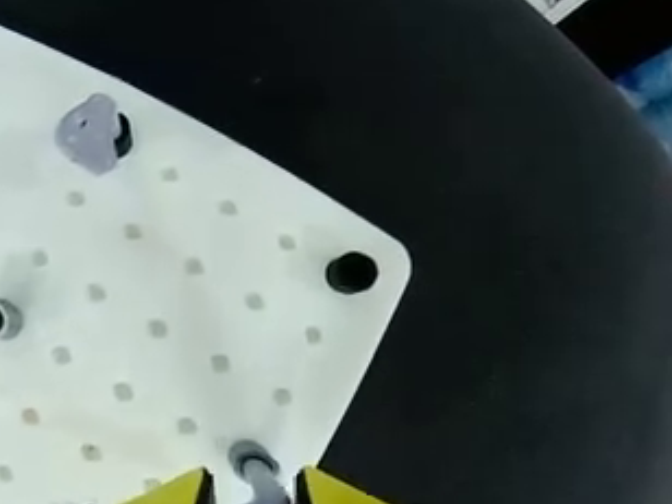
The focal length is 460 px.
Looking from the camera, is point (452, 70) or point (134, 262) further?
point (452, 70)

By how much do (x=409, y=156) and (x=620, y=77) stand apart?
175.7 cm

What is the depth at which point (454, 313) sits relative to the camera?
0.16 m

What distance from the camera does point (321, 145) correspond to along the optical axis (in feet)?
0.49

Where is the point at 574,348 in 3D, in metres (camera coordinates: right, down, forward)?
(0.105, 0.038, 0.178)

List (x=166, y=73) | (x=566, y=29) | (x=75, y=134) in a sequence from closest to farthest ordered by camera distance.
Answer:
(x=75, y=134) → (x=166, y=73) → (x=566, y=29)

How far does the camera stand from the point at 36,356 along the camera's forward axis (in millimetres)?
103

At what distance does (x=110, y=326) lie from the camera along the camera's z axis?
0.11 metres

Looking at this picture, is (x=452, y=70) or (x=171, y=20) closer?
(x=171, y=20)

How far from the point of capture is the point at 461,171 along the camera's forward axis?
0.557 ft

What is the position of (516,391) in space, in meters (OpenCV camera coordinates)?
(0.070, 0.051, 0.162)

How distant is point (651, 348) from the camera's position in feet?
0.67

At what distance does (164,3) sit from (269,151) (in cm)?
7.1

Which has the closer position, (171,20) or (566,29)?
(171,20)

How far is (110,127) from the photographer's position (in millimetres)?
93

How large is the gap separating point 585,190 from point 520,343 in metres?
0.09

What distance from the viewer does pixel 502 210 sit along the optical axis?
6.84 inches

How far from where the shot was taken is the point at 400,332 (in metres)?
0.15

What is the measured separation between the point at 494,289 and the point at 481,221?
0.03 metres

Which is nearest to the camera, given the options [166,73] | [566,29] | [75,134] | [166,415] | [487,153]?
[75,134]

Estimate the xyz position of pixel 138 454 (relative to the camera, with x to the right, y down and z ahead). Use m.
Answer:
(-0.053, 0.055, 0.108)

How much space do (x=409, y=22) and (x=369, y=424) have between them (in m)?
0.16

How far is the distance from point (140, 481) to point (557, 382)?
0.16 meters
